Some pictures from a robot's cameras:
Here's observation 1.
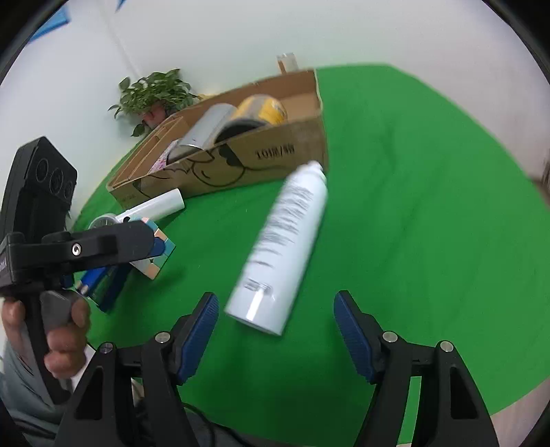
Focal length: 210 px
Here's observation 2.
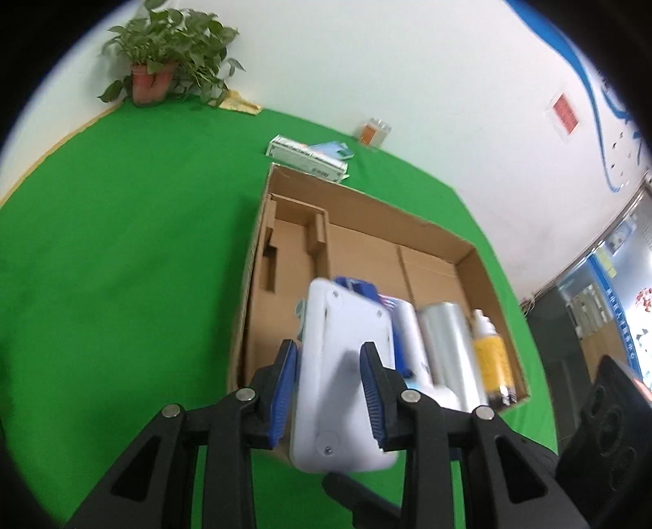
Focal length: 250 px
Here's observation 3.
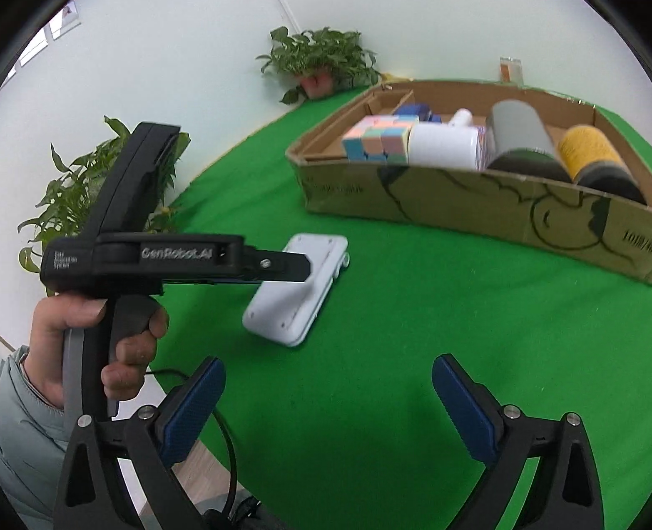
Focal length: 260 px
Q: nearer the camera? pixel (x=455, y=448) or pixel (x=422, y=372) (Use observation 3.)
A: Pixel (x=455, y=448) is nearer.
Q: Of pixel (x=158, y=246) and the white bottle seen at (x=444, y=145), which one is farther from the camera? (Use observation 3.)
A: The white bottle seen at (x=444, y=145).
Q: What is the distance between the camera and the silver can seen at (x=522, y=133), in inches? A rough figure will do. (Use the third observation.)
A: About 6in from the camera.
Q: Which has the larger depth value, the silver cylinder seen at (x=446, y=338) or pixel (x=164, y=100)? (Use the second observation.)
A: Pixel (x=164, y=100) is deeper.
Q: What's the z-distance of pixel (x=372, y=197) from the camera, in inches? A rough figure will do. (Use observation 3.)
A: 10in.
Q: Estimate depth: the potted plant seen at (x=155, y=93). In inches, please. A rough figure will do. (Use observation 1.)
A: About 30in from the camera.
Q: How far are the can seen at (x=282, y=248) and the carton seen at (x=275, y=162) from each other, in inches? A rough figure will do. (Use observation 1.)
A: It's about 5in.
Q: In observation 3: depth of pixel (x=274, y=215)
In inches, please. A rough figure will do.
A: Estimated at 14in.
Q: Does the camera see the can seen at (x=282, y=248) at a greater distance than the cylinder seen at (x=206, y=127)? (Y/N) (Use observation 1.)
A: N
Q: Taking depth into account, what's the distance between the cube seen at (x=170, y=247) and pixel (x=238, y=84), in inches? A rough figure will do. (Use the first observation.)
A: Roughly 40in.
